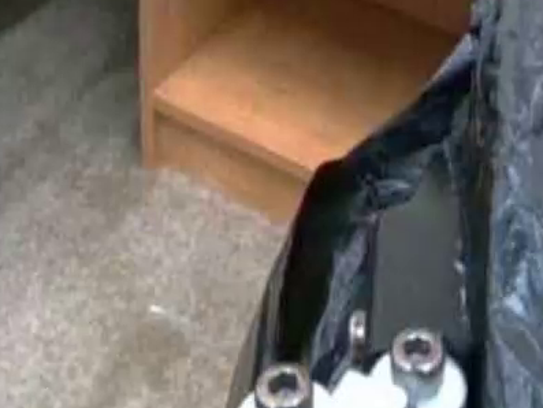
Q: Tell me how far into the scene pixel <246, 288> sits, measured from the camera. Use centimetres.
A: 62.5 centimetres
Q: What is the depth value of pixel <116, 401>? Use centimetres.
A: 55.0 centimetres
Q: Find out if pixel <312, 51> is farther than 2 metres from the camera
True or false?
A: false
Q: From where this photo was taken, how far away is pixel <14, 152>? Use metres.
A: 0.717 metres
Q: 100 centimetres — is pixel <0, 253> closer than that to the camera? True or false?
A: true
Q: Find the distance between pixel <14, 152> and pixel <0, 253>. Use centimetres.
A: 10.8 centimetres
